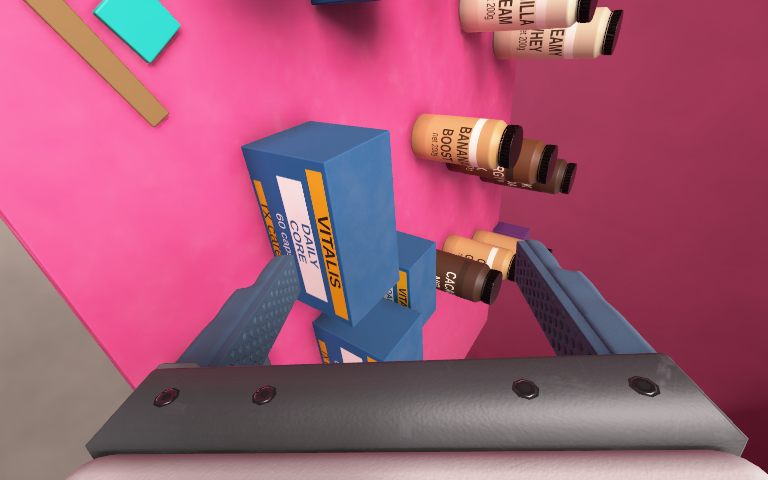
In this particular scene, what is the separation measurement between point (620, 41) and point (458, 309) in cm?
136.6

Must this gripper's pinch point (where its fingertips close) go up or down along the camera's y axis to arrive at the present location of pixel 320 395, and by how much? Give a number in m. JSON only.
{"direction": "down", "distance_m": 0.018}

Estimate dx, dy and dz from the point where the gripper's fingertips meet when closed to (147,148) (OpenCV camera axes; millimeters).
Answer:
(-242, -103, 183)

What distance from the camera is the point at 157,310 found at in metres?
0.396

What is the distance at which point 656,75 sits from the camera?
4.982 feet

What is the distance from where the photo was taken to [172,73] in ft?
1.140

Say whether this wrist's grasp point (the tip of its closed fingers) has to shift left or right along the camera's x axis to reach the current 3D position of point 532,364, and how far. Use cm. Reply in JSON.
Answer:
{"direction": "right", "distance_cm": 2.1}

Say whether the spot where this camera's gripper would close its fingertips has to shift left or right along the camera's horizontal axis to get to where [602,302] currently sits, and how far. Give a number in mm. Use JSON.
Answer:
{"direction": "right", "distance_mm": 58}

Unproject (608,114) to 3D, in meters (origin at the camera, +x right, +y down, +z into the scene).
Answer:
(1.076, -0.601, 1.685)

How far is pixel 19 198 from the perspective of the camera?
11.08 inches

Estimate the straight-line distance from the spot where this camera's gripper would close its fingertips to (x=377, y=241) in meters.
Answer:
0.316

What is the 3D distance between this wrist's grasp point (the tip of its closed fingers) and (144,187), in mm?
321

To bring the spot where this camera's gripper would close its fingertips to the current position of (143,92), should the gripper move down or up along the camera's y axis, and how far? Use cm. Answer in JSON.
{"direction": "up", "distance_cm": 15.0}

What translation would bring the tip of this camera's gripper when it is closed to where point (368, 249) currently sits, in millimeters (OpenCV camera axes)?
(-29, 0, 302)

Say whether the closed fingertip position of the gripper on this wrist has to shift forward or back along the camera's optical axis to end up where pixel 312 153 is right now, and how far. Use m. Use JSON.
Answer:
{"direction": "forward", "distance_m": 0.219}

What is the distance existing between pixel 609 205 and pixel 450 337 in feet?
3.981

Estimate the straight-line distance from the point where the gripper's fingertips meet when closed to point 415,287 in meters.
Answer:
0.492

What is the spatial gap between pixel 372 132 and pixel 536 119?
1744mm

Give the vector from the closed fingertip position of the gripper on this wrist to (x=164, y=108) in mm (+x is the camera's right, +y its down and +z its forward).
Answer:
(-225, -142, 182)

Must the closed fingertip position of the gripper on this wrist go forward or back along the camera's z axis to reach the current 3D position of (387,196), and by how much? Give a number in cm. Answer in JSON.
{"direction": "forward", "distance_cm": 30.6}
